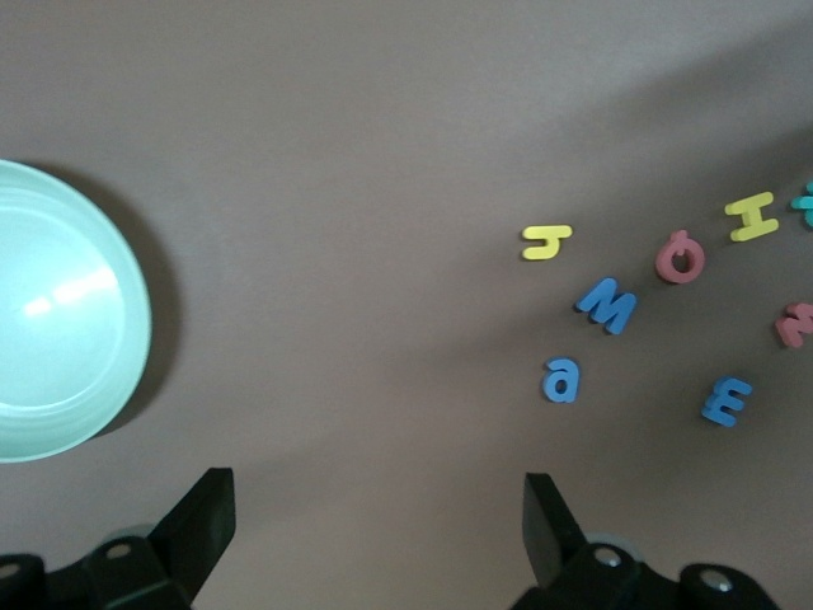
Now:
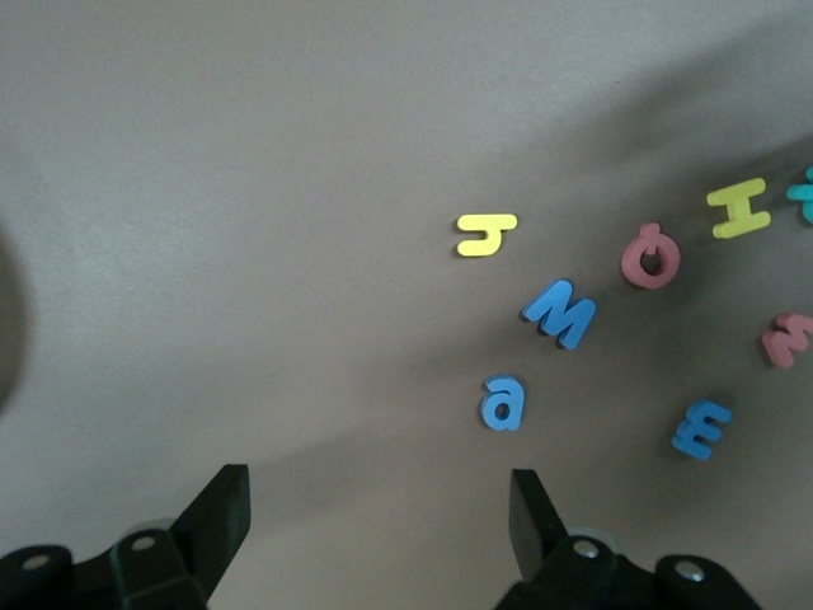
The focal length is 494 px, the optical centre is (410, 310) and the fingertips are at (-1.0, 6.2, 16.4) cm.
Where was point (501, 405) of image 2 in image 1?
[560, 381]
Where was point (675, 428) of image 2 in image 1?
[704, 401]
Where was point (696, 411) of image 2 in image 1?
[722, 385]
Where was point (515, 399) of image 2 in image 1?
[571, 376]
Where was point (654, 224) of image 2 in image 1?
[683, 230]
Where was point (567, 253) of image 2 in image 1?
[612, 255]
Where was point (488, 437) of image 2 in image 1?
[549, 408]
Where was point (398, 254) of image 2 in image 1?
[474, 259]
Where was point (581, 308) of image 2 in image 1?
[624, 300]
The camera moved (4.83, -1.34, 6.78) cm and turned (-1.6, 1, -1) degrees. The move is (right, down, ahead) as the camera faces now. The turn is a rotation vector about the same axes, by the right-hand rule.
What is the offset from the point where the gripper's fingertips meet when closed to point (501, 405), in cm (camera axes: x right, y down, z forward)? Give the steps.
Same point in image 1: (560, 381)
Lens distortion: small
With the camera's turn undone = (560, 381) rotated by (1.6, -1, 1) degrees = (549, 369)
Disparity in x = 549 - 501 = 48 px
Pixels from centre = 549 - 410 = 139 px
Depth = (focal length × move right - pixels from centre × move ahead) / disparity = (494 × 4.83 - 139 × 6.78) / 48 = (2386.02 - 942.42) / 48 = 1443.6 / 48 = 30.1 cm
Right of the camera = (x - centre x) × depth / focal length = (501 - 410) × 30.1 / 494 = 5.5 cm
Down from the camera = (y - centre y) × depth / focal length = (405 - 310) × 30.1 / 494 = 5.8 cm
From the fingertips = (right, down, depth) - fingertips = (5.5, 5.8, 30.1) - (-1.0, 6.2, 16.4) = (6.5, -0.4, 13.7) cm
Between the fingers? no
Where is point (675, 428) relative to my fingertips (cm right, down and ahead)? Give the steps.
Same point in image 1: (704, 401)
Lens distortion: small
With the camera's turn undone = (704, 401) rotated by (1.6, -1, 1) degrees = (690, 391)
Disparity in y = 391 - 428 = -37 px
Pixels from centre = 391 - 310 = 81 px
Depth = (focal length × move down - pixels from centre × move ahead) / disparity = (494 × (-1.34) - 81 × 6.78) / (-37) = (-661.96 - 549.18) / (-37) = -1211.14 / (-37) = 32.7 cm
Right of the camera ≈ 17.7 cm
Down from the camera ≈ 7.9 cm
From the fingertips = (right, down, depth) - fingertips = (17.7, 7.9, 32.7) - (-1.0, 6.2, 16.4) = (18.7, 1.7, 16.3) cm
Between the fingers? no
